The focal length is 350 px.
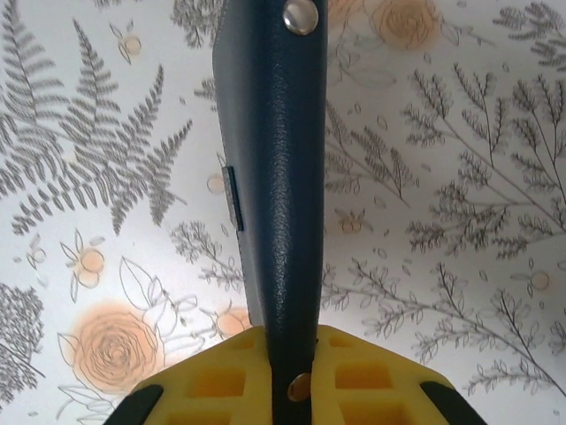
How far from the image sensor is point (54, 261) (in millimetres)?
157

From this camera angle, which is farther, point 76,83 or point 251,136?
point 76,83

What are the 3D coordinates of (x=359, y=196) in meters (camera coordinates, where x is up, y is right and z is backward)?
(0.007, 0.034, -0.160)

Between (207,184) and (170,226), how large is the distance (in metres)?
0.026

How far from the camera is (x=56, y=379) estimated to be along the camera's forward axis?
0.518ft

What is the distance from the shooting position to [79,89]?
15.5 centimetres

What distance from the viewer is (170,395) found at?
0.061m

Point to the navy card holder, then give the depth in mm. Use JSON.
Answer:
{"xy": [275, 177], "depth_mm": 77}

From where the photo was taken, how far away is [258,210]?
0.267 ft

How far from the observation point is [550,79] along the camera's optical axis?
6.36 inches

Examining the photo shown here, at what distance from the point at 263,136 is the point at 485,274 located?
5.52 inches

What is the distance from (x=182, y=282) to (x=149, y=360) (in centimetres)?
4.0

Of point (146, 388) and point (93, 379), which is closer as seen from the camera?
point (146, 388)

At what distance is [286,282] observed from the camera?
0.080 meters

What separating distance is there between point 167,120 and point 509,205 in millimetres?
165

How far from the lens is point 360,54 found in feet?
0.520

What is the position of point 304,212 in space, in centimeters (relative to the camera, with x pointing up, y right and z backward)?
(0.0, 0.4, -7.6)

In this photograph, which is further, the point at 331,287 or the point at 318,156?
the point at 331,287
